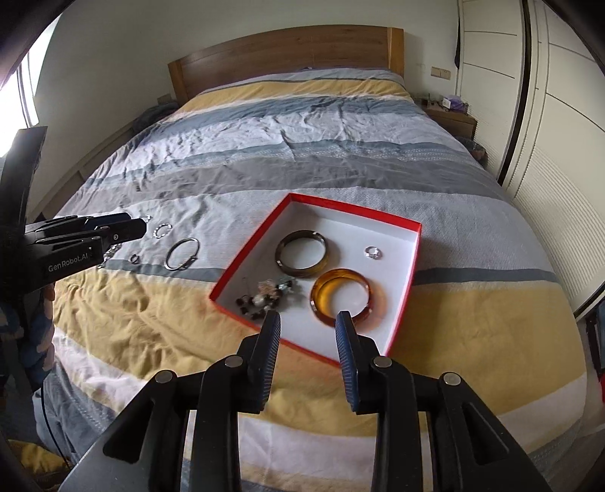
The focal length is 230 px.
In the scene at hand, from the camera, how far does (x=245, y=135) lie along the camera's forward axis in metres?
0.692

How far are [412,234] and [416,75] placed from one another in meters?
1.823

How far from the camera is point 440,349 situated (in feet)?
0.694

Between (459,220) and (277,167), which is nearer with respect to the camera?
(459,220)

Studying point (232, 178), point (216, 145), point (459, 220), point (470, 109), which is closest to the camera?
point (459, 220)

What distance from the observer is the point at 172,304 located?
0.948ft

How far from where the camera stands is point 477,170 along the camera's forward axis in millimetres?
448

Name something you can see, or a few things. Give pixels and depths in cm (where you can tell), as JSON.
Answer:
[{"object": "wardrobe doors", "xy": [548, 113]}, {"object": "red box", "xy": [406, 287], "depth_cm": 25.2}, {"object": "amber bangle", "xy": [346, 299]}, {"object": "window", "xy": [20, 83]}]

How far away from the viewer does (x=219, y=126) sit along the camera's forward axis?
823 millimetres

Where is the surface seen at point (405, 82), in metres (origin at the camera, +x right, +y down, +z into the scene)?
(0.763, -1.368, 1.322)

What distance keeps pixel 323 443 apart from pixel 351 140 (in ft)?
2.136

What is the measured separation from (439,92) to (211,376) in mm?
2171

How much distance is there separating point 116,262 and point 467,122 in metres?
1.956

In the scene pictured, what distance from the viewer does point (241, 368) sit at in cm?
7.2

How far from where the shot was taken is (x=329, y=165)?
1.541ft

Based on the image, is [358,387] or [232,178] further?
[232,178]

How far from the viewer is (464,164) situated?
46.7cm

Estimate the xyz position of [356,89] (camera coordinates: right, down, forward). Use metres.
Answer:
(0.274, -0.950, 1.051)
